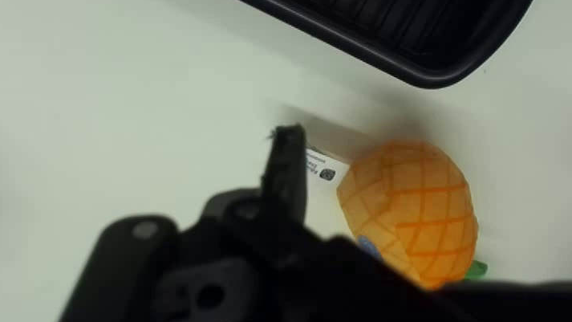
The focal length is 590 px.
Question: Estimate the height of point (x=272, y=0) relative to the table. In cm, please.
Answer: 2.1 cm.

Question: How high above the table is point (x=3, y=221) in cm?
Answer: 0.0 cm.

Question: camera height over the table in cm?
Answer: 37.3 cm.

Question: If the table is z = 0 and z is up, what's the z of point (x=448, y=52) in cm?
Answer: 1.5 cm.

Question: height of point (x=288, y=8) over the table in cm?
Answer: 2.1 cm.

